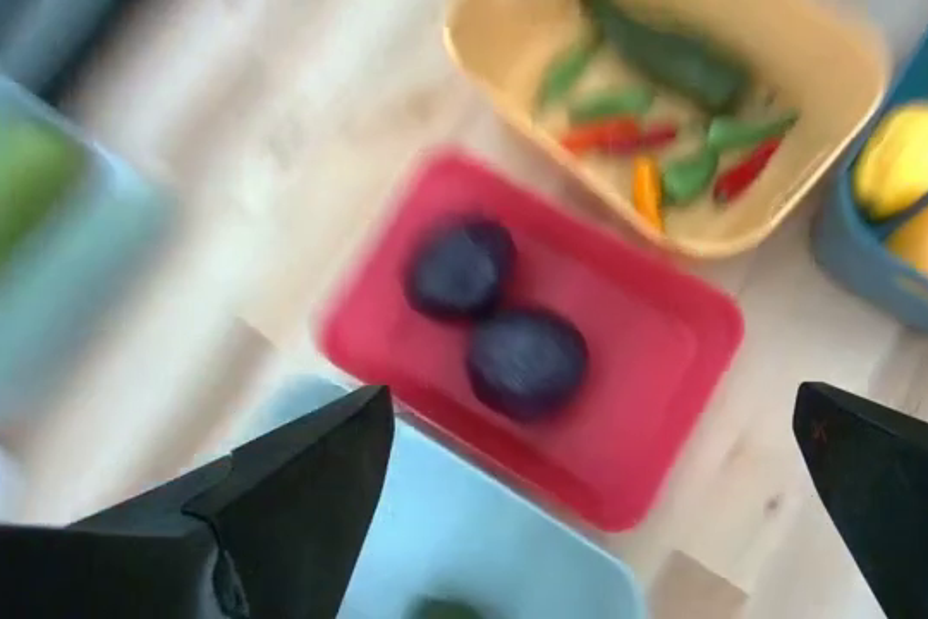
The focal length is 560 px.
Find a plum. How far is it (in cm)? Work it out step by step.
Position in the image: (528, 346)
Edge pixels: (466, 364), (586, 364)
Size in pixels = 586 - 466 = 120 px
True size ≈ 6.3 cm
Depth = focal length * true size / size in pixels = 560 * 6.3 / 120 = 29.4 cm
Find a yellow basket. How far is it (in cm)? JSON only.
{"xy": [815, 54], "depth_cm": 29.5}
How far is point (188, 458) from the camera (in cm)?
33.7
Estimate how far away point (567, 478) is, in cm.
31.3
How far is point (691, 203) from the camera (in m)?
0.339
